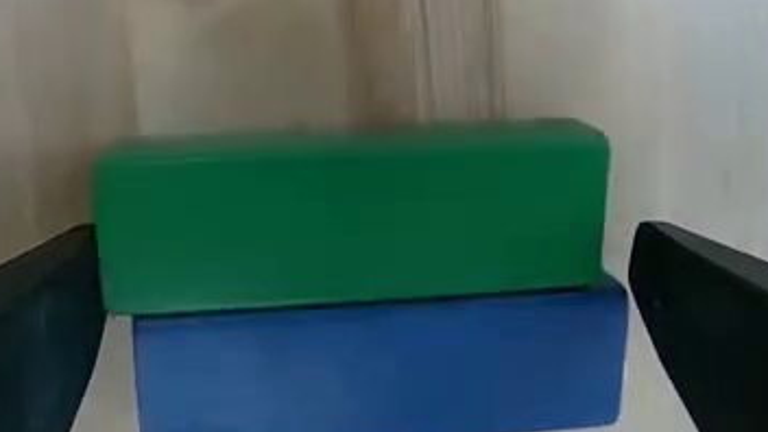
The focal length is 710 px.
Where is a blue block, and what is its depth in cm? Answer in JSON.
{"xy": [304, 380], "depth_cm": 10.5}
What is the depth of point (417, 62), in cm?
11.3
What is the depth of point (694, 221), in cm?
12.3
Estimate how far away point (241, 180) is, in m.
0.10
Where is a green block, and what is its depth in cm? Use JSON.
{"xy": [269, 219], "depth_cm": 10.0}
